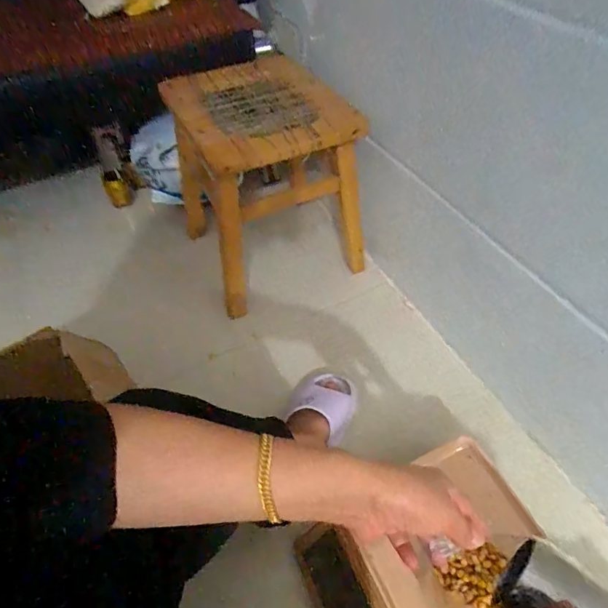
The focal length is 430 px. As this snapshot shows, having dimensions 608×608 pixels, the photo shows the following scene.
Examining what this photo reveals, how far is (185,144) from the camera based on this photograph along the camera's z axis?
89.5cm

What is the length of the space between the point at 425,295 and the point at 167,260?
739mm

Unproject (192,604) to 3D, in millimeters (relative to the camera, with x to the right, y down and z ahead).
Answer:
(-155, 415, 596)

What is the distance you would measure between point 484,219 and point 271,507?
2.353ft

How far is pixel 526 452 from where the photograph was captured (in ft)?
2.529

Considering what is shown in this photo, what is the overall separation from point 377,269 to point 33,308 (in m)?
1.036

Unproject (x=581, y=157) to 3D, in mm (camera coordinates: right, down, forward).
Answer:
(451, -239, 693)

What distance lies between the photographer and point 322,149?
2.393ft

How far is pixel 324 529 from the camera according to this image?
0.635 meters

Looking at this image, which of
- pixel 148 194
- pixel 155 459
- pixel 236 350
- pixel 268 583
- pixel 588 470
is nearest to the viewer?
pixel 155 459

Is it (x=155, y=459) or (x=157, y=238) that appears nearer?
(x=155, y=459)

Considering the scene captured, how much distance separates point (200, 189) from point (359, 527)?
89.7cm

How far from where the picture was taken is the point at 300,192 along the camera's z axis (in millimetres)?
873

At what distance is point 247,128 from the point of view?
0.752 metres

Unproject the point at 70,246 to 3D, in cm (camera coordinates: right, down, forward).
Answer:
(-68.8, -16.9, 126.6)

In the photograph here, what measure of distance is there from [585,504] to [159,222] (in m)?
1.129

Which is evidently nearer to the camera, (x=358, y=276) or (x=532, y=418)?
(x=532, y=418)

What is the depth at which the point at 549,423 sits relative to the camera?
2.492 ft

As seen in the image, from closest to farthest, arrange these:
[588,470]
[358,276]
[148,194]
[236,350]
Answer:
[588,470] → [236,350] → [358,276] → [148,194]

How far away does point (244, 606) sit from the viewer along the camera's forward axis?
23.74 inches

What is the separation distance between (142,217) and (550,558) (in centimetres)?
112.9

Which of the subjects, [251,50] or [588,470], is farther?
[251,50]

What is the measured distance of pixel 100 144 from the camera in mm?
1204
